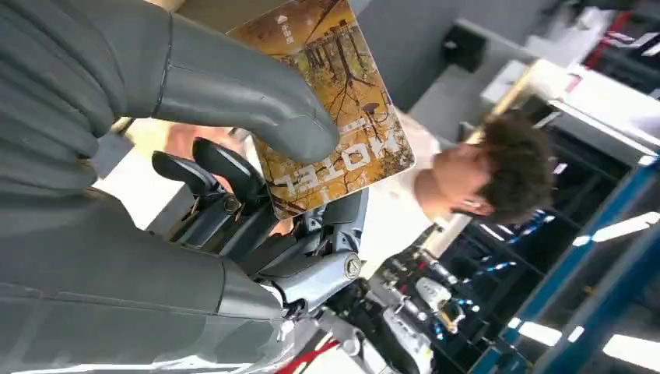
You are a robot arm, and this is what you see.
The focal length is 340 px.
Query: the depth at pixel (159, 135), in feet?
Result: The depth is 1.7 ft.
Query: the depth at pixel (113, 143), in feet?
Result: The depth is 1.5 ft.
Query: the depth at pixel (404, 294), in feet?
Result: The depth is 13.3 ft.
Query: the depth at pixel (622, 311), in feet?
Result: The depth is 10.6 ft.
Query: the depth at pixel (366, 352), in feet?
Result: The depth is 5.4 ft.
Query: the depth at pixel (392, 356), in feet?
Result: The depth is 5.6 ft.
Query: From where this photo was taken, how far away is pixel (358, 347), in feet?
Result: The depth is 5.4 ft.
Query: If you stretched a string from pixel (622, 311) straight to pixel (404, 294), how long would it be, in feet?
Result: About 6.9 ft apart.
